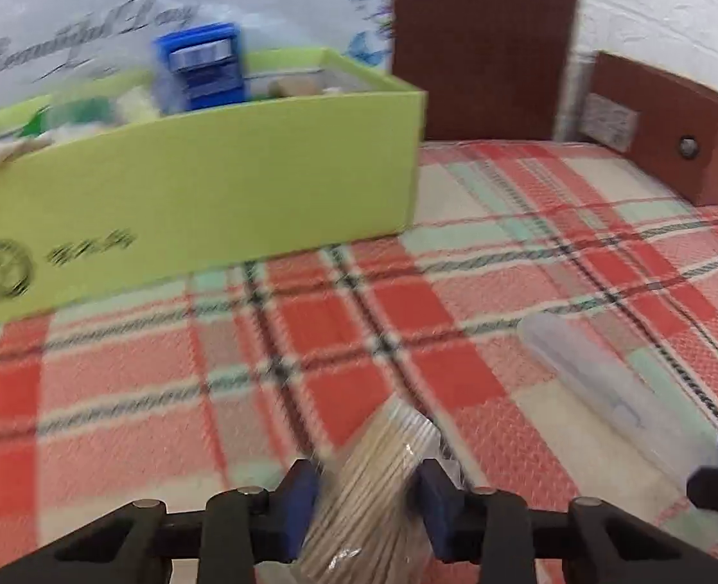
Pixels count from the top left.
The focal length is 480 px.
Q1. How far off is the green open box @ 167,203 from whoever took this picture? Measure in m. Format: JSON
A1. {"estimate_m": 0.218}

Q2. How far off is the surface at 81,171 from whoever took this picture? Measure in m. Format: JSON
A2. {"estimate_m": 0.190}

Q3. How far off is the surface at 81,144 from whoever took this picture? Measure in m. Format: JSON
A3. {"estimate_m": 0.182}

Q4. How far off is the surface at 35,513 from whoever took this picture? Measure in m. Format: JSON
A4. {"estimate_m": 0.138}

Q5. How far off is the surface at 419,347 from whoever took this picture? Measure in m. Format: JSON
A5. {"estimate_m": 0.220}

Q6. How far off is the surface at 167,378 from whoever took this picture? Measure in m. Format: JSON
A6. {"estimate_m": 0.194}

